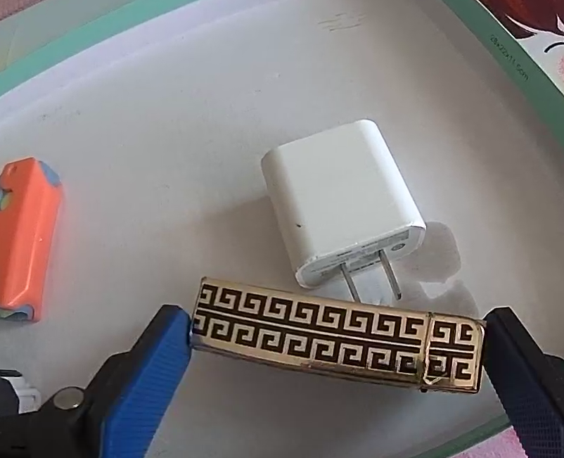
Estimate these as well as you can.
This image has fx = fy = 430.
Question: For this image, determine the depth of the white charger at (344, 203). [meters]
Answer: about 0.127 meters

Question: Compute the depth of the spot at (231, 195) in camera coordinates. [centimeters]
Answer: about 16.7 centimeters

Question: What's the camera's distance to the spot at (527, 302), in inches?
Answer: about 5.0 inches

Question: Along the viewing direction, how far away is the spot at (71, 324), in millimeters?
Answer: about 157 millimeters

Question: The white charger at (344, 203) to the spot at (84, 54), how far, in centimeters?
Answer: about 17.7 centimeters

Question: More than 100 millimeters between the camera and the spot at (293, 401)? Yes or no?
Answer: yes

